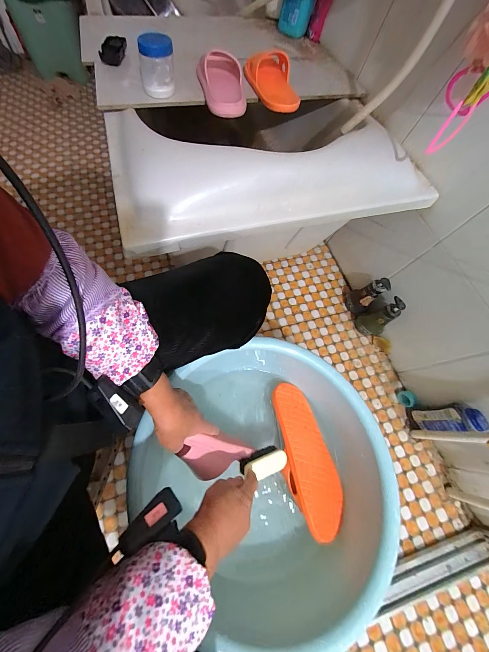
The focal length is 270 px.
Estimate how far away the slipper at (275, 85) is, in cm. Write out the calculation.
Opposite edges: (262, 52), (279, 113)
Actual size across the line of sight ≈ 16.5 cm
Apparent size = √((279 − 262)² + (113 − 52)²) = 63 px
Depth = focal length × actual size ÷ apparent size = 270 × 16.5 ÷ 63 = 70.7 cm
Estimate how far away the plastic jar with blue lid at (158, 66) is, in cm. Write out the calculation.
Opposite edges: (154, 32), (159, 99)
Actual size across the line of sight ≈ 15.9 cm
Apparent size = √((159 − 154)² + (99 − 32)²) = 67 px
Depth = focal length × actual size ÷ apparent size = 270 × 15.9 ÷ 67 = 64.1 cm
